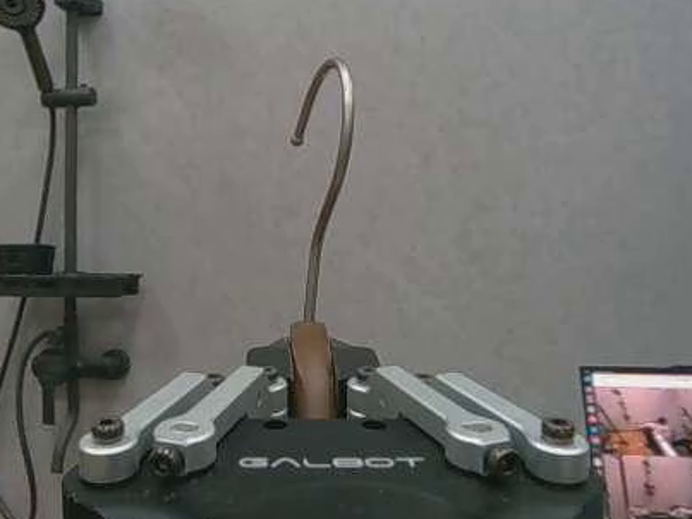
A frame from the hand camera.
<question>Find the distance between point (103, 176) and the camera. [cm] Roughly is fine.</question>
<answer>about 131 cm</answer>
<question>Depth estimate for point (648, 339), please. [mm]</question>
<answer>about 1218 mm</answer>
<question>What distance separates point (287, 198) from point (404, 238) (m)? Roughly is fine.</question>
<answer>about 0.23 m</answer>
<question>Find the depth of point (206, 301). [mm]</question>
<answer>about 1301 mm</answer>
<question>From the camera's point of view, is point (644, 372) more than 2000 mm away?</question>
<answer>no</answer>
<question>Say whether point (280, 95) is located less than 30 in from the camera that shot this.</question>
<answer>no</answer>
